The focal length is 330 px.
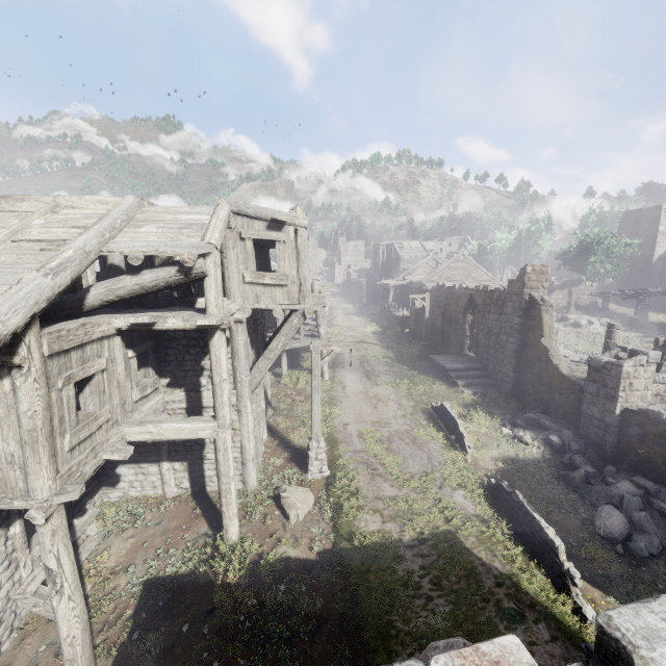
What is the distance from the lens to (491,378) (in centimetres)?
1962

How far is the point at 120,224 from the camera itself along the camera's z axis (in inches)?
319

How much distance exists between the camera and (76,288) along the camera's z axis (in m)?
9.74

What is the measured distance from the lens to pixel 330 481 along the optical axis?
37.9 ft

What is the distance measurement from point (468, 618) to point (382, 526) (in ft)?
9.18

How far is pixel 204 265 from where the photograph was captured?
25.4ft

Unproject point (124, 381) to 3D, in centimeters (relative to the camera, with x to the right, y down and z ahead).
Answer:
(-519, 120, 828)

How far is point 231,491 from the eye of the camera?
879 centimetres

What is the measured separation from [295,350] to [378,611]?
625 inches

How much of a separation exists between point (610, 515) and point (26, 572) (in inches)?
607

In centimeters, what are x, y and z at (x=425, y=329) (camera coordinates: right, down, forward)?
(667, -26, 2411)

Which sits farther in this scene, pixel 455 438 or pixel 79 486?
pixel 455 438

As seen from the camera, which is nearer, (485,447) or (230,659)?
(230,659)

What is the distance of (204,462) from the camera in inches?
432

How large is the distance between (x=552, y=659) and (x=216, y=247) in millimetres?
11144

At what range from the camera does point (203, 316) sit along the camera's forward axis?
7.84 metres

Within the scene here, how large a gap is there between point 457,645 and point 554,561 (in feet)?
26.0

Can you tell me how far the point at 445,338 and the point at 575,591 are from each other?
18727 mm

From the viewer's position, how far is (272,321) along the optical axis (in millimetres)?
31500

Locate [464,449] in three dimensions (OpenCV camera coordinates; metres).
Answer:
(5.08, 4.48, 12.86)

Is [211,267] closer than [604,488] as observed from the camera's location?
Yes

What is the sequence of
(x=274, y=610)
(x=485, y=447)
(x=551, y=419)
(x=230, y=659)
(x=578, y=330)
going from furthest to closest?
(x=578, y=330) → (x=551, y=419) → (x=485, y=447) → (x=274, y=610) → (x=230, y=659)

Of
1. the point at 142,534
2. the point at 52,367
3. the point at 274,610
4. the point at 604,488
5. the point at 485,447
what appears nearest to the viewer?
the point at 52,367
